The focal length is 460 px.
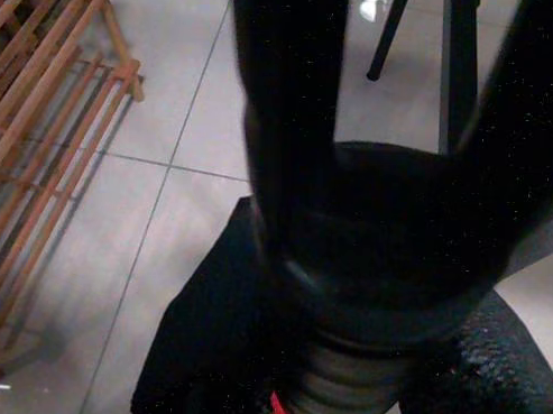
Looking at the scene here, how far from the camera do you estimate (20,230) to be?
76.0 centimetres

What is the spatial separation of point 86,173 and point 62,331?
0.268 meters

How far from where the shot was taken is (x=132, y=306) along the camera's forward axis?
73.6cm

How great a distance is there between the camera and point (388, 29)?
0.800 m

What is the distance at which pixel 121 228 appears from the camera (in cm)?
78.6

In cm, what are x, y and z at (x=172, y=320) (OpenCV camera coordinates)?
(-1.4, 1.5, 6.3)

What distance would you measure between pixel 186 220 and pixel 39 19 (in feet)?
1.235

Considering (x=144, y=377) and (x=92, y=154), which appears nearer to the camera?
(x=144, y=377)

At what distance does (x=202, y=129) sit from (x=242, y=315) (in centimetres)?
83.1

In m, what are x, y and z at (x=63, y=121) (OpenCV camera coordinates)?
(-0.370, -0.149, 0.809)

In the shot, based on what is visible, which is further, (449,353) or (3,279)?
(3,279)

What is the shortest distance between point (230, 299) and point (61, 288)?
764mm

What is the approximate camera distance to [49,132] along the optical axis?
2.605 ft

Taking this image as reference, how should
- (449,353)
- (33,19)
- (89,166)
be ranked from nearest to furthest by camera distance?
1. (449,353)
2. (33,19)
3. (89,166)

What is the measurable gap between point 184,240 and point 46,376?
27.3cm

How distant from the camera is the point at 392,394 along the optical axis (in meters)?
0.066

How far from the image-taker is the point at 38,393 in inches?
27.02

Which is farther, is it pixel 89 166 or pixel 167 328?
pixel 89 166

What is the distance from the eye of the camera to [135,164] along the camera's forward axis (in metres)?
0.834

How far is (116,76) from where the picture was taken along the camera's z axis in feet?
2.637

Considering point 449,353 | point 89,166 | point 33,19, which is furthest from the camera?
point 89,166

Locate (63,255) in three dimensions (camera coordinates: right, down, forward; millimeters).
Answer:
(-343, 77, 763)

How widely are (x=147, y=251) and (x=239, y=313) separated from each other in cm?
74.0
